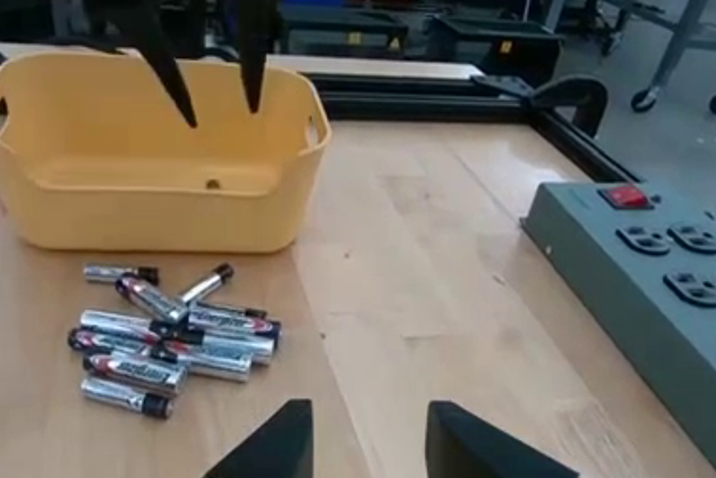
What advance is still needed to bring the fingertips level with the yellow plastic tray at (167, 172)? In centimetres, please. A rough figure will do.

37 centimetres

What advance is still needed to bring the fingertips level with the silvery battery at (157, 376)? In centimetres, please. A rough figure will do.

17 centimetres

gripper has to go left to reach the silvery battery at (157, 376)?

yes

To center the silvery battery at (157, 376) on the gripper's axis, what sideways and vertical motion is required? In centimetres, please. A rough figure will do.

left 9 centimetres and down 7 centimetres

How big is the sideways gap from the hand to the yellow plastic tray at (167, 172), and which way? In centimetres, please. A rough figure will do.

left 12 centimetres

